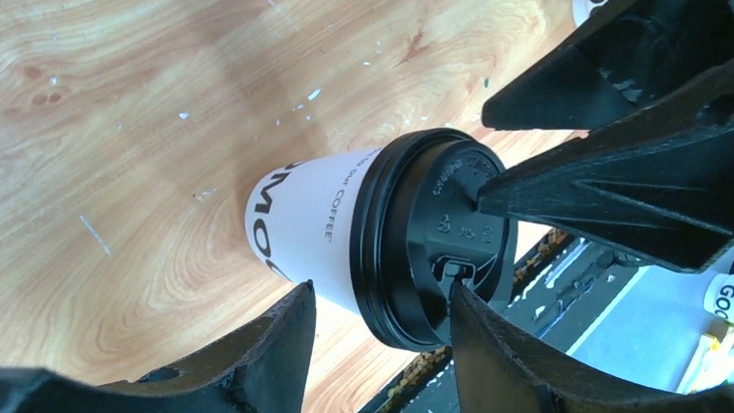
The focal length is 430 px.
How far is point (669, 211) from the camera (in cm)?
13.7
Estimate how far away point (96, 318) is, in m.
0.214
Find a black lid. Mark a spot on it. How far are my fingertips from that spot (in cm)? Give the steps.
Where the fingertips would meet: at (382, 291), depth ≈ 14.9 cm
Black lid: at (430, 243), depth ≈ 15.1 cm
Forward = object depth − fingertip depth = 15.1 − 14.9 = 0.2 cm
Right of the fingertips ≈ 1.7 cm
Down from the fingertips ≈ -1.6 cm
Total distance = √(forward² + right² + down²) = √(0.2² + 1.7² + (-1.6)²) = 2.3 cm
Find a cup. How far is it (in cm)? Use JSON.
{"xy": [365, 223], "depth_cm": 14.9}
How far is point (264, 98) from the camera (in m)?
0.229
